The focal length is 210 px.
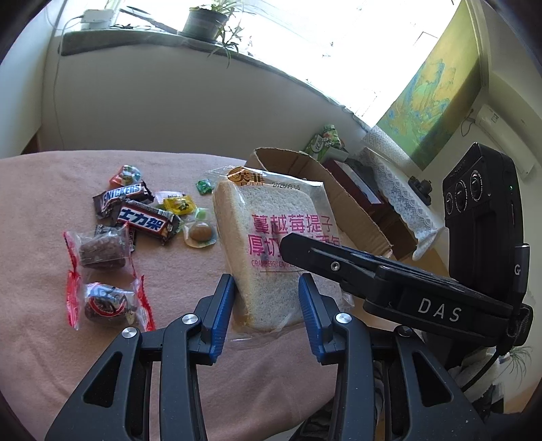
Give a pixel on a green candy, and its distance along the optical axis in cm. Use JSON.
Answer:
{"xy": [204, 186], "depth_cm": 29.4}

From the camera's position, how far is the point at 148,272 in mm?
182

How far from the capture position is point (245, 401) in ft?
0.453

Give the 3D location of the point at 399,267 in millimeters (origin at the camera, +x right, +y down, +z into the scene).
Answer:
(55, 18, 73)

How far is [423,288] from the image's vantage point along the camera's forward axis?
5.7 cm

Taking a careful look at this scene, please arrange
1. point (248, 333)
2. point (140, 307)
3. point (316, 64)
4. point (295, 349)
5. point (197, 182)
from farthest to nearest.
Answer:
point (316, 64) > point (197, 182) > point (295, 349) > point (140, 307) > point (248, 333)

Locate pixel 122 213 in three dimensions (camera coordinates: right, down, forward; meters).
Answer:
(-0.153, -0.012, 0.183)

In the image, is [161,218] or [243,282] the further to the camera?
[161,218]

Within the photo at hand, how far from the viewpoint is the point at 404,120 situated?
1.032m

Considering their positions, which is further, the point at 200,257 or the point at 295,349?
the point at 200,257

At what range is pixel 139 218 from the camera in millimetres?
193

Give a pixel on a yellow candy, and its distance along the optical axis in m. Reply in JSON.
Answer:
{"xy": [177, 205], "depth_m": 0.240}

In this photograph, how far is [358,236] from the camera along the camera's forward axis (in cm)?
37.0

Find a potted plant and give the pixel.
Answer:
(199, 20)

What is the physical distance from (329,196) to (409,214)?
2.873 ft

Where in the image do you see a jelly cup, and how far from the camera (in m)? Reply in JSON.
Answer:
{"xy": [199, 234], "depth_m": 0.233}

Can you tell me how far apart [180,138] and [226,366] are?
73.9 centimetres

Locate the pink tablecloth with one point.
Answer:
(40, 210)

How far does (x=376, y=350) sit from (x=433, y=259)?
7.010 feet

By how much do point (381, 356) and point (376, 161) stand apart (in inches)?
52.02

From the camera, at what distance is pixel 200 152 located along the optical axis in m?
0.767

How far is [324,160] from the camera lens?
0.951 meters
